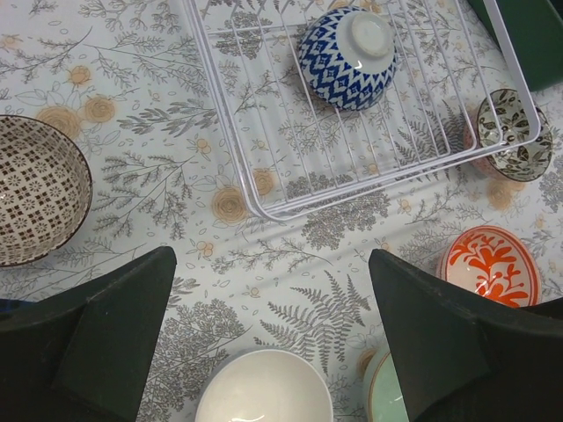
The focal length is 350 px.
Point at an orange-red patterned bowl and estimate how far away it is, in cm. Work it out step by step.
Pixel: (487, 261)
Edges: (451, 245), (540, 282)
Size in pixels = √((540 − 451)² + (282 − 245)²) = 96 px
Physical size ≈ 10.4 cm
Distance = focal length × physical size / size in pixels = 350 × 10.4 / 96 = 37.9 cm
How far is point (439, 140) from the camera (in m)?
0.450
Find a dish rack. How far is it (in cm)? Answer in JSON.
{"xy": [305, 156], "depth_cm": 39.4}
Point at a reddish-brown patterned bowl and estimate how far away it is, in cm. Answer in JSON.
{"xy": [46, 176], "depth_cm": 30.8}
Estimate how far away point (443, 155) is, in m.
0.427
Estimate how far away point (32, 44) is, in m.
0.331
